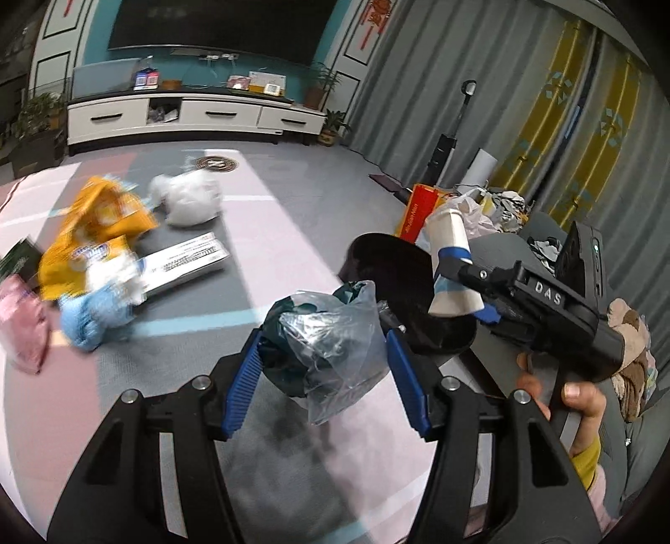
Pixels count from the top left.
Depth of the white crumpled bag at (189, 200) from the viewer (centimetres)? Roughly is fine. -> Approximately 25 cm
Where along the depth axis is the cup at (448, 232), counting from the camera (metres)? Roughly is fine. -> Approximately 0.20 m
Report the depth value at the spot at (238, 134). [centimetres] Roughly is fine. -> Approximately 169 cm
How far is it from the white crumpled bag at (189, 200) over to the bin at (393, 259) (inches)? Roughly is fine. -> Approximately 13 in
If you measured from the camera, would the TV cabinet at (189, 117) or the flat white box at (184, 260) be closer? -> The flat white box
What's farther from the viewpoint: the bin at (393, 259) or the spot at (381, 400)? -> The bin at (393, 259)
